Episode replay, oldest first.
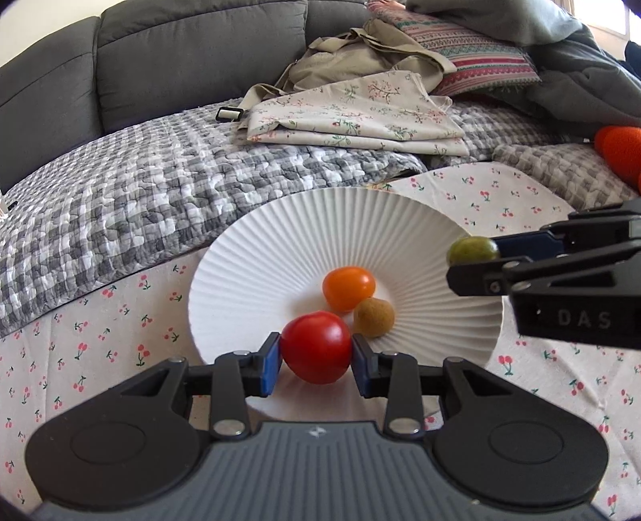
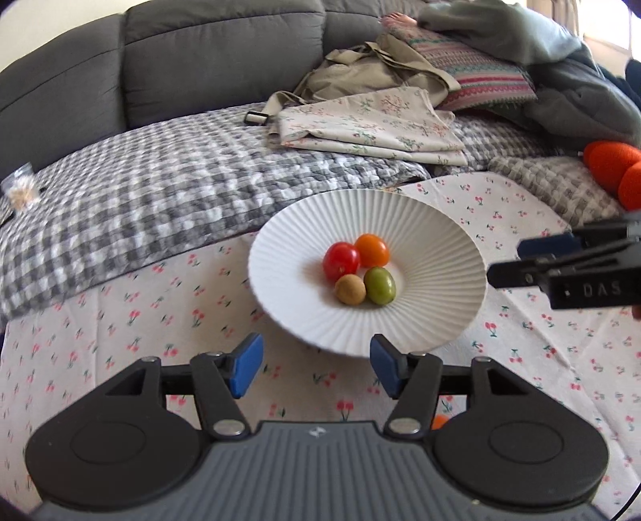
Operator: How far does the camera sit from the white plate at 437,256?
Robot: 10.9 inches
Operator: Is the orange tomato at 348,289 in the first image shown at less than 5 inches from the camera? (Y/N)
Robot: N
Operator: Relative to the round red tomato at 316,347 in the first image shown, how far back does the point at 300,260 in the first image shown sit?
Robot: 4.4 inches
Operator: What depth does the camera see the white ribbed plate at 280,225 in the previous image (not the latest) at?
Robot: 9.9 inches
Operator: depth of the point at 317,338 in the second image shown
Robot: 7.8 inches
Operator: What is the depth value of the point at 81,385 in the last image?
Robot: 7.8 inches
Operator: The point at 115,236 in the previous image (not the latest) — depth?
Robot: 9.8 inches
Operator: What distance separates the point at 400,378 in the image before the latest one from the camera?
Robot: 3.3 inches
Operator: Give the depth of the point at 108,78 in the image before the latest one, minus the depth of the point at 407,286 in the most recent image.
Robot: 8.7 inches
